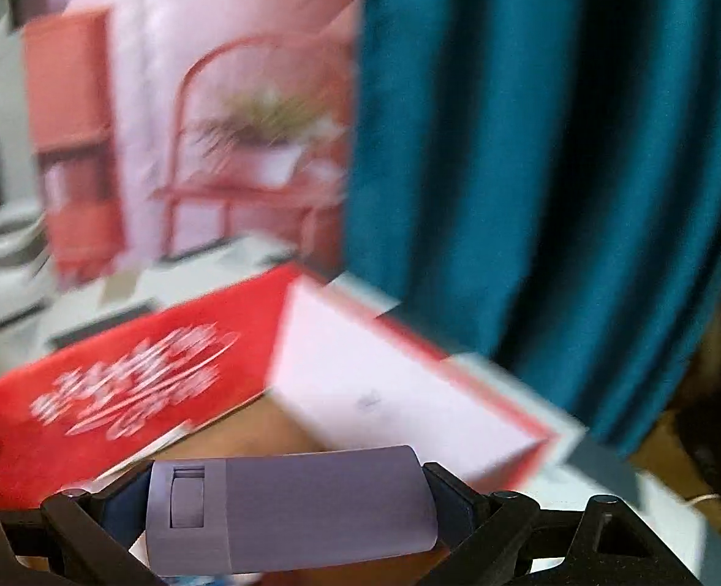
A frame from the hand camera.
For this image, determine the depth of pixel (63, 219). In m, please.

It's roughly 0.932 meters from the lens.

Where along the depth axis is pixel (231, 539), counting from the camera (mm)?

It's 98 millimeters away.

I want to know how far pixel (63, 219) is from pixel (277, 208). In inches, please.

Roughly 20.6 inches.

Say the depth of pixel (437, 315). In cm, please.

It's 55.5 centimeters away.

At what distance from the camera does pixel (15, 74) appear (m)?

Estimated at 1.294 meters.

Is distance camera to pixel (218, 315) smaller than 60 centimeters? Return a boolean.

True

